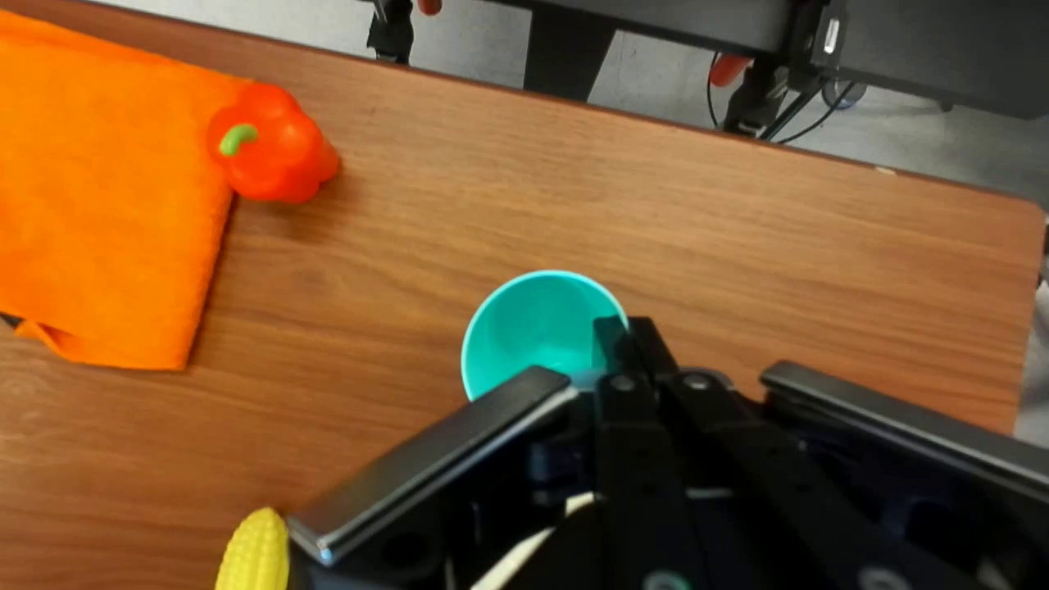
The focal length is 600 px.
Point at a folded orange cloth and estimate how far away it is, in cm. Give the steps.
Position in the image: (106, 204)
Opposite edges: (80, 361), (123, 47)
Span in the image = √((123 − 80)² + (361 − 47)²) = 317 px
True span ≈ 16.3 cm
Distance = focal length × true span / span in the image = 600 × 16.3 / 317 = 30.9 cm
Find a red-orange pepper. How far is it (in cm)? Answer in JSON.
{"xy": [274, 152], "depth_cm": 26.9}
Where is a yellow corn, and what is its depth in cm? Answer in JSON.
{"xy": [256, 549], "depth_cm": 28.7}
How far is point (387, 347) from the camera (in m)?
0.32
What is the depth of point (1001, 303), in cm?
33.5
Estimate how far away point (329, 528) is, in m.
0.09
